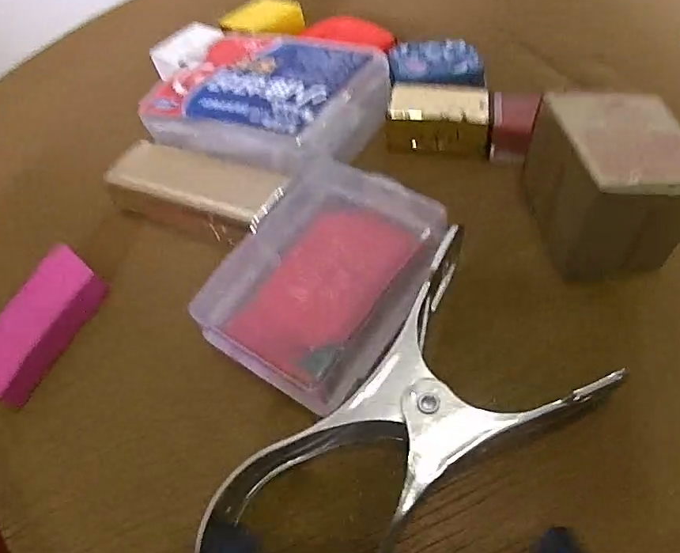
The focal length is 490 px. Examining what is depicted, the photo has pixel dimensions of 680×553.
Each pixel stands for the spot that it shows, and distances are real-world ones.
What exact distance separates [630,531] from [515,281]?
0.092 m

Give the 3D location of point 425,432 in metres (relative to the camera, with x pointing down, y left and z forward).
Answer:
(0.038, -0.021, 0.112)

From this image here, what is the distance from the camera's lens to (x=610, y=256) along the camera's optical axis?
0.145m

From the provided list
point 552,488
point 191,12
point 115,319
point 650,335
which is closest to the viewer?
point 552,488

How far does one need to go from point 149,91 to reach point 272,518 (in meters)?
0.247

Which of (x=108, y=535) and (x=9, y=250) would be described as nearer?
(x=108, y=535)

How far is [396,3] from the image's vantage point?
0.280 meters

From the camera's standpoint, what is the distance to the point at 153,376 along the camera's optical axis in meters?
0.161

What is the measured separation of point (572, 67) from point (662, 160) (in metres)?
0.138

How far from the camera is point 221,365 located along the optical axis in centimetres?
15.9

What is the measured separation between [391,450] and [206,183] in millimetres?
117

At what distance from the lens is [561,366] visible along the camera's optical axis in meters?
0.142

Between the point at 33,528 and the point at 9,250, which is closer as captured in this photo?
the point at 33,528

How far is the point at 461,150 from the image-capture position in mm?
192

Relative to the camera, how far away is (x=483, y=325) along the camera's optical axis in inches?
6.02

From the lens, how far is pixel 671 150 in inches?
4.82

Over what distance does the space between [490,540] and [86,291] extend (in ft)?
0.559

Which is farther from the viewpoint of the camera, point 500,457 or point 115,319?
point 115,319

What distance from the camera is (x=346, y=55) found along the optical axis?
194 millimetres

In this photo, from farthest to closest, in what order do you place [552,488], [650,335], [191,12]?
[191,12] > [650,335] > [552,488]

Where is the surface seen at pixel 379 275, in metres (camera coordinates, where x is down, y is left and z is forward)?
(0.000, -0.011, 0.142)

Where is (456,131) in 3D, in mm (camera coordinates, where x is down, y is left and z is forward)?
(-59, -44, 184)

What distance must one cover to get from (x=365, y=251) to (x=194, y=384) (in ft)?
0.235
